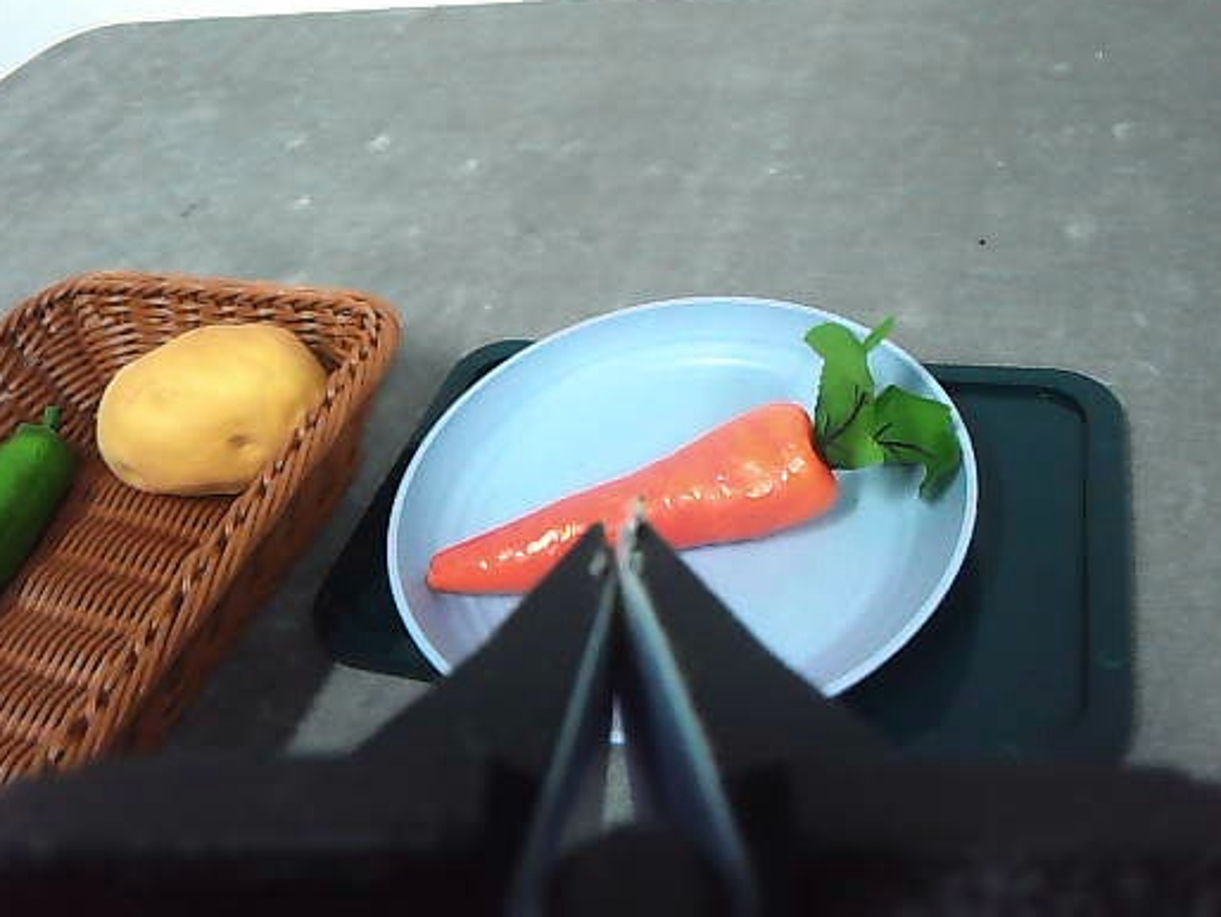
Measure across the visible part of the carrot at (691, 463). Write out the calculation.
True size ~ 14.5 cm
Endpoints: (488, 530), (908, 392)
Size in the image = sqrt((908 - 488)**2 + (530 - 392)**2) = 442 px
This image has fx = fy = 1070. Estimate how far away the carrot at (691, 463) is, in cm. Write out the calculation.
Depth = focal length * true size / size in the image = 1070 * 14.5 / 442 = 35.1 cm
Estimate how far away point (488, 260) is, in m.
0.54
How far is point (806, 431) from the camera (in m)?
0.35
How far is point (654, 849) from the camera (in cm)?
7.2
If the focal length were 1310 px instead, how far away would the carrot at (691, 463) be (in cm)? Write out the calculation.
Depth = focal length * true size / size in the image = 1310 * 14.5 / 442 = 43.0 cm
